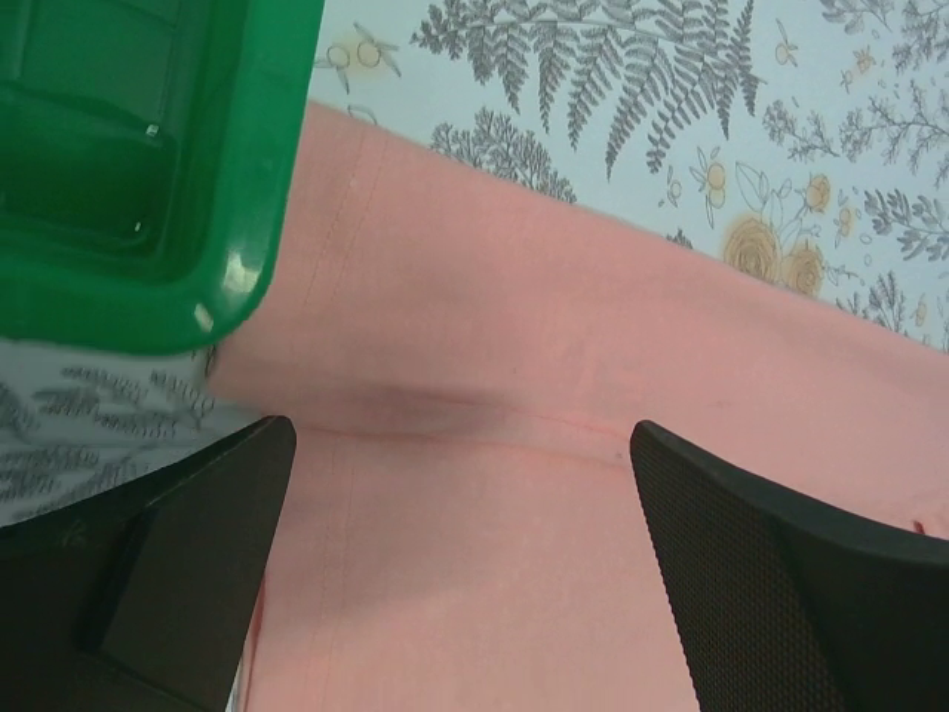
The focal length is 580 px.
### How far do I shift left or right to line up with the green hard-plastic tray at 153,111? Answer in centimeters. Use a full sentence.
With respect to the gripper tips, the lateral displacement of the green hard-plastic tray at 153,111 is 7.3 centimeters to the left.

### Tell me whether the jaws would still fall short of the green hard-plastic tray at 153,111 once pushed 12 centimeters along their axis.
No

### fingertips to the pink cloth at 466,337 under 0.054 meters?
Yes

